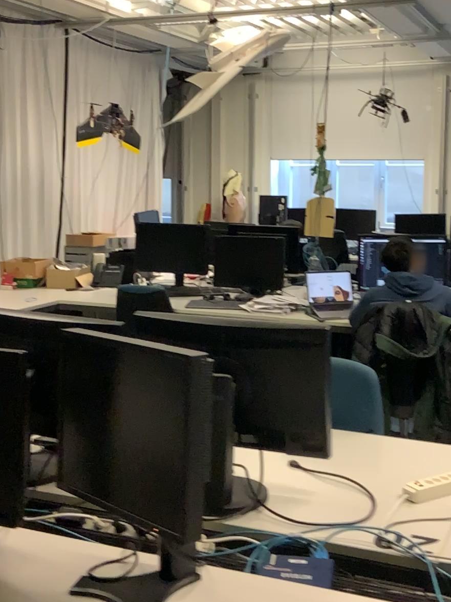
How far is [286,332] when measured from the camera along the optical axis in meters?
2.09

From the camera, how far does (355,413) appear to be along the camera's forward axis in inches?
109

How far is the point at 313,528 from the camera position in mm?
2000

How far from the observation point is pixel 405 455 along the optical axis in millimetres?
2443

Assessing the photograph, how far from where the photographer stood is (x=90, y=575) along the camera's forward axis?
1784mm

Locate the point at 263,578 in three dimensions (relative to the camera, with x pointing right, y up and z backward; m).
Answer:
(0.08, -0.58, -1.78)

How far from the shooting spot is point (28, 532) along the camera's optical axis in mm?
2000

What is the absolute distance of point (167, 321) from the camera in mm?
2285

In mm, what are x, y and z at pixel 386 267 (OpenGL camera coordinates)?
(875, 180, -4399)

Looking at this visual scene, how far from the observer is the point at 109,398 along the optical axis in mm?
1682

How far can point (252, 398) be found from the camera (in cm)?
214
